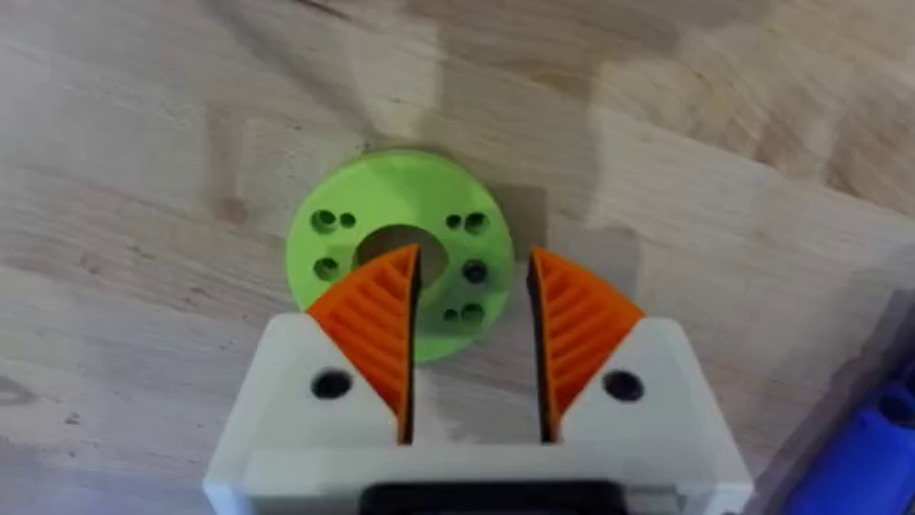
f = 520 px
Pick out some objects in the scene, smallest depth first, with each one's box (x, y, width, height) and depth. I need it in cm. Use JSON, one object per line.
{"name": "green plastic disc", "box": [286, 150, 227, 212], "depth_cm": 20.7}
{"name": "blue plastic part", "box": [785, 365, 130, 150], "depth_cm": 26.8}

